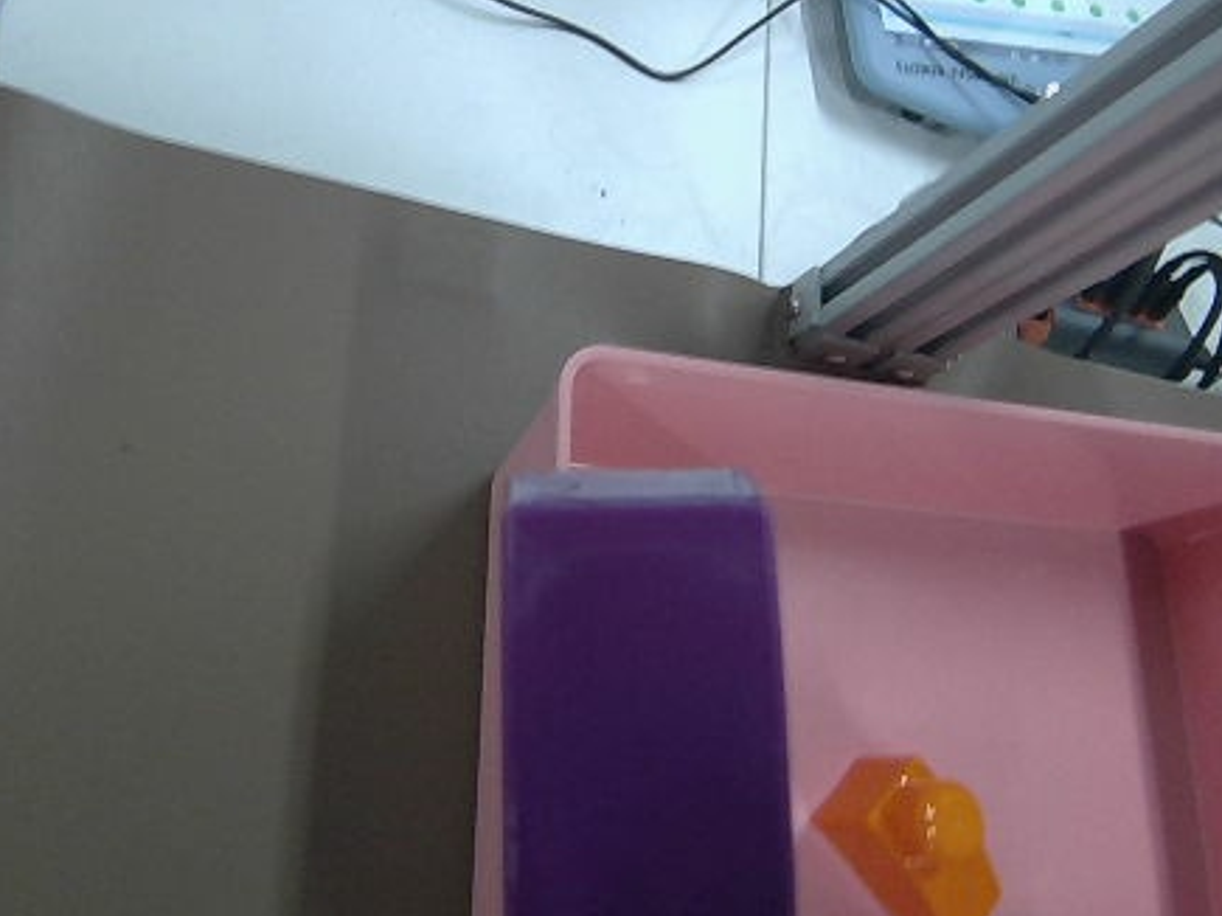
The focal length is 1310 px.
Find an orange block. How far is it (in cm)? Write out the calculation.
Pixel: (900, 821)
Opposite edges: (872, 888), (976, 801)
Apparent span = √((976 − 872)² + (888 − 801)²) = 136 px
Physical span ≈ 4.6 cm
Depth = focal length × physical span ÷ apparent span = 1310 × 4.6 ÷ 136 = 44.3 cm
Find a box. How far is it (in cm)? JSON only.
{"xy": [1130, 630], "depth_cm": 53.8}
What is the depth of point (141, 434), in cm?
44.3
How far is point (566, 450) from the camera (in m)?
0.37
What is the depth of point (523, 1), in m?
0.69
